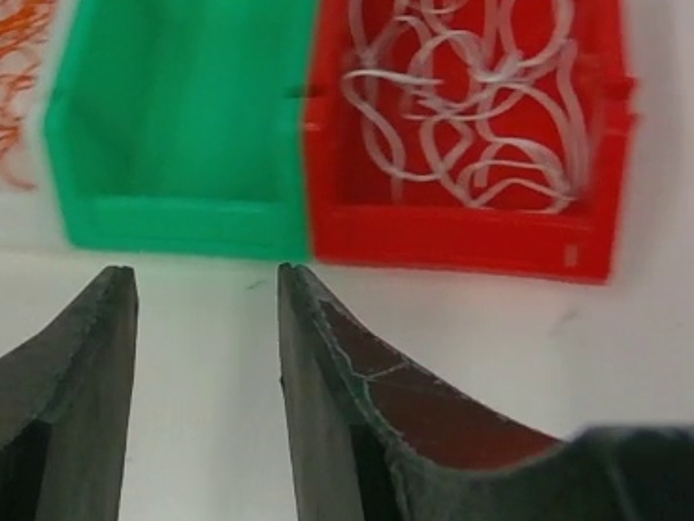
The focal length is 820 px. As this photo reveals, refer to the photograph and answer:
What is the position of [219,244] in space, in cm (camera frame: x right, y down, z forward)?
(-5.8, -0.7, 36.8)

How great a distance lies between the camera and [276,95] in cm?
42.6

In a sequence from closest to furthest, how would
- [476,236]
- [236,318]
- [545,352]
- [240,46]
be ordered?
1. [476,236]
2. [545,352]
3. [236,318]
4. [240,46]

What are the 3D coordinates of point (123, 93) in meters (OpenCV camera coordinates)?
(-0.115, -0.086, 0.405)

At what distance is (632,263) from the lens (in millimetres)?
371

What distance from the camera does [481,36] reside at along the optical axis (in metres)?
0.396

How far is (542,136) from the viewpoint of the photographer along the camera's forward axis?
383 mm

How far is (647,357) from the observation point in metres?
0.357

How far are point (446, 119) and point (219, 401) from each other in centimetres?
16.8

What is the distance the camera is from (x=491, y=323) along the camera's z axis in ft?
1.217

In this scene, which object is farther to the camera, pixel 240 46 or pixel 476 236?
pixel 240 46

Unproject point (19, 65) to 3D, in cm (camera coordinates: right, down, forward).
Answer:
(-19.5, -11.6, 45.7)

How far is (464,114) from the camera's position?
1.280 feet

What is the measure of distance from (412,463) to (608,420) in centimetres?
30.7

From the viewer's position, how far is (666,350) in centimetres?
35.7

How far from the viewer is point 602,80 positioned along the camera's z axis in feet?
1.040

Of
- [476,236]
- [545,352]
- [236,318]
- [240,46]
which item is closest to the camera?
[476,236]

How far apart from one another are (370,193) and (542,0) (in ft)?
0.374

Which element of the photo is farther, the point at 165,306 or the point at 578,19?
the point at 165,306

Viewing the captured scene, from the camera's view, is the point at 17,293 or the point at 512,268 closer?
the point at 512,268

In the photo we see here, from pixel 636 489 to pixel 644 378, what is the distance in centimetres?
33.8

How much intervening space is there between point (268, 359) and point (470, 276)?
0.322 ft

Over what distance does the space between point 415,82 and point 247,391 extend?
15.9cm
